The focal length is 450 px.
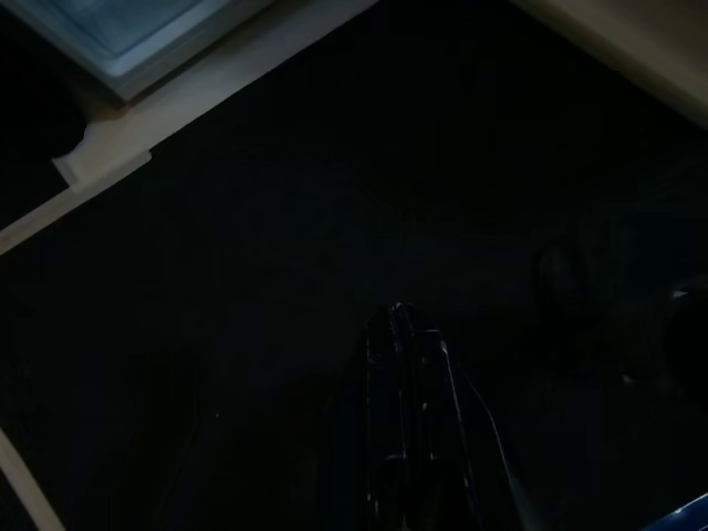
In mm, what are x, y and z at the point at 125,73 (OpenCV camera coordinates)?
(-282, -234, 540)

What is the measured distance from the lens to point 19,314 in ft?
1.970

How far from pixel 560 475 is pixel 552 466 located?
0.67 inches

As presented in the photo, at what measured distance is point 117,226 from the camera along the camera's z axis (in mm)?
600

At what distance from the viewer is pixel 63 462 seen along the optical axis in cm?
59.2

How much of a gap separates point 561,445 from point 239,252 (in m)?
0.489

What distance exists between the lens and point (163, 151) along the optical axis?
1.968 feet

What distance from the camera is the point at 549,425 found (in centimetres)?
57.3

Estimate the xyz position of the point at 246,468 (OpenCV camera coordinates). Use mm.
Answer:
(-146, 268, 585)

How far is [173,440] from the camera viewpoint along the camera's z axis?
590 mm

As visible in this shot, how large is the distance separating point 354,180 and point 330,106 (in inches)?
4.14

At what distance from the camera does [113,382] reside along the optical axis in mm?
595

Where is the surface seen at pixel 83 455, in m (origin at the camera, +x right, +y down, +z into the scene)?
(-0.365, 0.254, 0.592)

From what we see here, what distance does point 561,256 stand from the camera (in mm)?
583

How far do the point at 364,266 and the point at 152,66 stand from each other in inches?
14.44

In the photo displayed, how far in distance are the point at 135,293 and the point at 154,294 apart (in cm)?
2.6

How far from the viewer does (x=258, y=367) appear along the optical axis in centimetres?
58.9

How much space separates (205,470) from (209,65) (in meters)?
0.542
